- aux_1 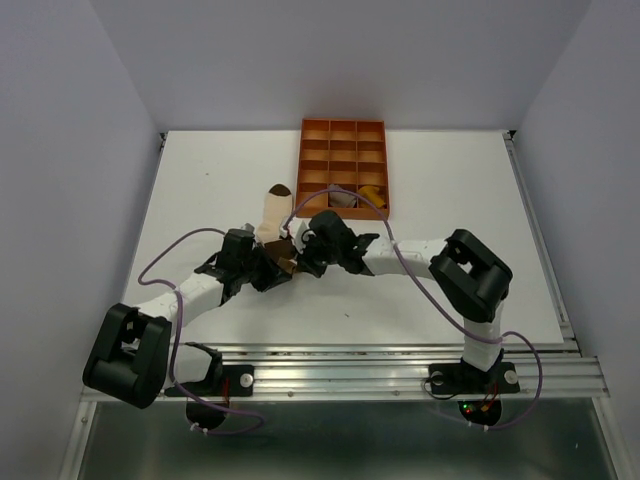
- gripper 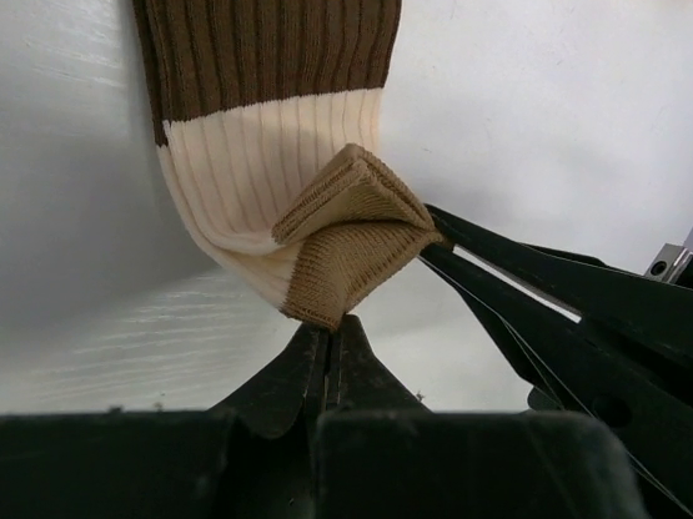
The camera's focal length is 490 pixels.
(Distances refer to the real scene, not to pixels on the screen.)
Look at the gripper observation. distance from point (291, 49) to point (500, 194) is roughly 15.7 cm
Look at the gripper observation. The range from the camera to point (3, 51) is 9.6 cm.
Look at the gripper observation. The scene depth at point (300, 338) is 11.8 cm.
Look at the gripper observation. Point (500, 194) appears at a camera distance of 25.2 cm.
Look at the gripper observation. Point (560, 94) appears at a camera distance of 24.7 cm.
